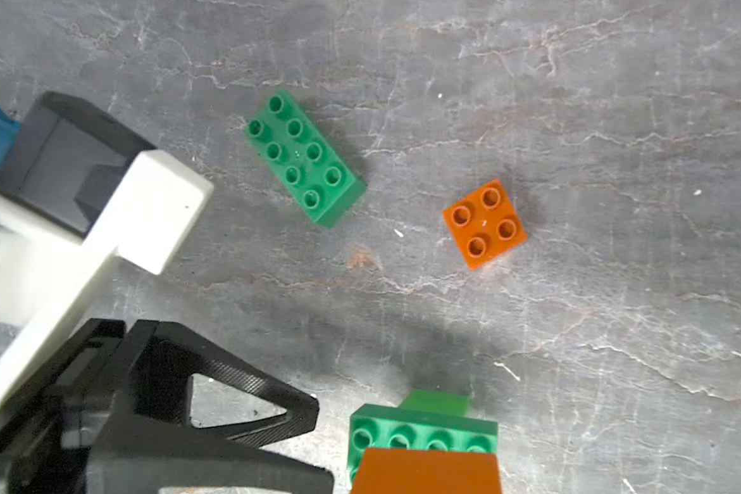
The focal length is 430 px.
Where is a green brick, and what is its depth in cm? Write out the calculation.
Location: (291, 145)
Opposite edges: (260, 108), (344, 210)
Apparent size = √((344 − 260)² + (210 − 108)²) = 132 px
True size ≈ 6.9 cm
Depth = focal length × true size ÷ apparent size = 430 × 6.9 ÷ 132 = 22.5 cm
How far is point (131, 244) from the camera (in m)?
0.126
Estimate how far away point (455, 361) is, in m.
0.232
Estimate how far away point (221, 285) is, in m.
0.258
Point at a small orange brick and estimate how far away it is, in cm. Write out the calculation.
Location: (481, 219)
Opposite edges: (467, 196), (501, 254)
Apparent size = √((501 − 467)² + (254 − 196)²) = 67 px
True size ≈ 3.1 cm
Depth = focal length × true size ÷ apparent size = 430 × 3.1 ÷ 67 = 19.9 cm
